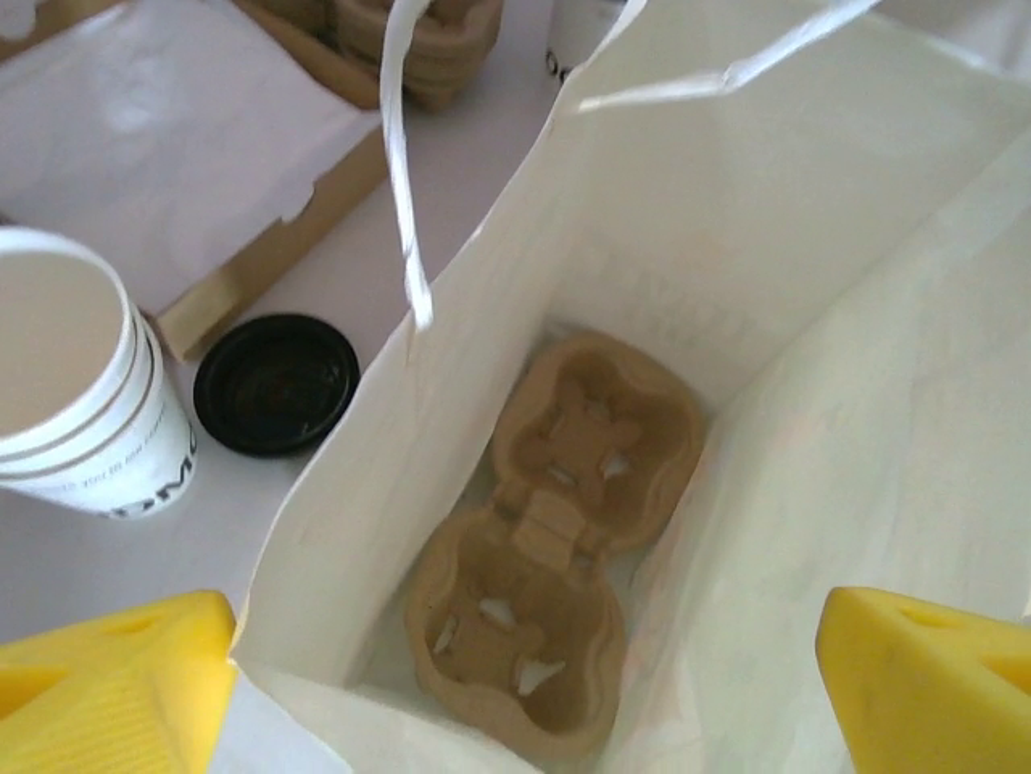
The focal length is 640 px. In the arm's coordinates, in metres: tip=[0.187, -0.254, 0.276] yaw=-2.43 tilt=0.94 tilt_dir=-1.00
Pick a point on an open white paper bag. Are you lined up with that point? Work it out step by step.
Open white paper bag: pixel (774, 242)
Spot straight below the gripper: (441, 681)
Gap right in the image ≈ 0.114 m
Gap up in the image ≈ 0.151 m
Image right, in the arm's axes = (cos(yaw), sin(yaw)) = (cos(-2.43), sin(-2.43)) = (-0.757, -0.653)
Image up, in the arm's axes = (-sin(yaw), cos(yaw)) = (0.653, -0.757)
Move = gap right · image right + gap up · image up = 0.114 · (-0.757, -0.653) + 0.151 · (0.653, -0.757) = (0.012, -0.189) m
New position = tip + move = (0.187, -0.254) + (0.012, -0.189) = (0.199, -0.443) m
Distance to move = √(0.012² + (-0.189)²) = 0.189 m
Lined up (within 0.02 m)? 0.189 ≥ 0.02, so no
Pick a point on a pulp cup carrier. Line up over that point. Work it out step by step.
Pulp cup carrier: pixel (548, 540)
Spot straight below the gripper: (441, 681)
Gap right in the image ≈ 0.055 m
Gap up in the image ≈ 0.068 m
Image right, in the arm's axes = (cos(yaw), sin(yaw)) = (cos(-2.43), sin(-2.43)) = (-0.757, -0.653)
Image up, in the arm's axes = (-sin(yaw), cos(yaw)) = (0.653, -0.757)
Move = gap right · image right + gap up · image up = 0.055 · (-0.757, -0.653) + 0.068 · (0.653, -0.757) = (0.003, -0.087) m
New position = tip + move = (0.187, -0.254) + (0.003, -0.087) = (0.190, -0.341) m
Distance to move = √(0.003² + (-0.087)²) = 0.087 m
Lined up to begin with (within 0.02 m)? 0.087 ≥ 0.02, so no
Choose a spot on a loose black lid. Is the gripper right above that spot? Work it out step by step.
Loose black lid: pixel (277, 382)
Spot straight below the gripper: (441, 681)
Gap right in the image ≈ -0.098 m
Gap up in the image ≈ 0.159 m
Image right, in the arm's axes = (cos(yaw), sin(yaw)) = (cos(-2.43), sin(-2.43)) = (-0.757, -0.653)
Image up, in the arm's axes = (-sin(yaw), cos(yaw)) = (0.653, -0.757)
Move = gap right · image right + gap up · image up = -0.098 · (-0.757, -0.653) + 0.159 · (0.653, -0.757) = (0.178, -0.056) m
New position = tip + move = (0.187, -0.254) + (0.178, -0.056) = (0.365, -0.310) m
Distance to move = √(0.178² + (-0.056)²) = 0.187 m
Lined up (within 0.02 m)? 0.187 ≥ 0.02, so no
